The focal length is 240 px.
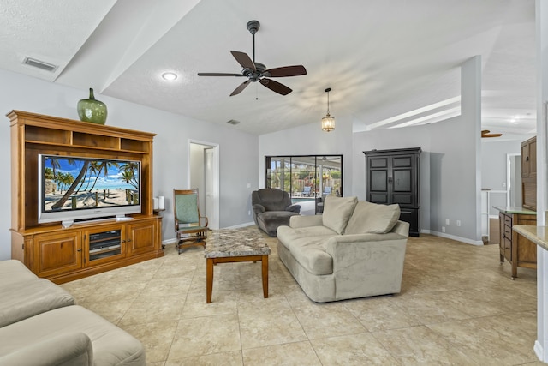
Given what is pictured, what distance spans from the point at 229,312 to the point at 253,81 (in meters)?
2.34

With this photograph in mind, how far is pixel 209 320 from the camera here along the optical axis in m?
2.04

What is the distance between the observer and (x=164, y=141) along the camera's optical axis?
4.49 meters

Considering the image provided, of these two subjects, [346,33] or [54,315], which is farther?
[346,33]

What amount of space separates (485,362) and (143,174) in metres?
4.34

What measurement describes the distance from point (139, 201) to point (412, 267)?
401cm

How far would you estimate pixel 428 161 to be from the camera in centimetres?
538

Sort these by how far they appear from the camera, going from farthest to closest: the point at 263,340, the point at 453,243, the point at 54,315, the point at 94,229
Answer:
the point at 453,243
the point at 94,229
the point at 263,340
the point at 54,315

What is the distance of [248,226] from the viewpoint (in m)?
6.25

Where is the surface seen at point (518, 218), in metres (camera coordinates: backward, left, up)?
(-2.80, -2.81, -0.40)

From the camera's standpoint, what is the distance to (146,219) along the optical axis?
3590 millimetres

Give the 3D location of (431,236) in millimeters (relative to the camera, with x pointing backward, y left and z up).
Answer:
(-5160, -3323, -1123)

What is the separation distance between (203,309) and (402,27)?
387cm

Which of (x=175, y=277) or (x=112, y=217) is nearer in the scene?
(x=175, y=277)

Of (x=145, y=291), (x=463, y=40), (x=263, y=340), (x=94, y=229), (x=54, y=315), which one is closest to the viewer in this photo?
(x=54, y=315)

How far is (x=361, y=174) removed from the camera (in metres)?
6.32

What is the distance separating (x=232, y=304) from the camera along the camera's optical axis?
2.29m

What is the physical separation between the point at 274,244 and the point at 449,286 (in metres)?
2.64

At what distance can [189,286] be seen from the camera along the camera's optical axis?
2699 millimetres

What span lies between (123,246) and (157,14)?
2.88 meters

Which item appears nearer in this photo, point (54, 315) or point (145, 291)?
point (54, 315)

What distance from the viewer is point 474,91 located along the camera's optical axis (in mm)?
4289

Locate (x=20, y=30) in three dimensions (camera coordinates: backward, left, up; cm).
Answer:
(-229, 238, 143)
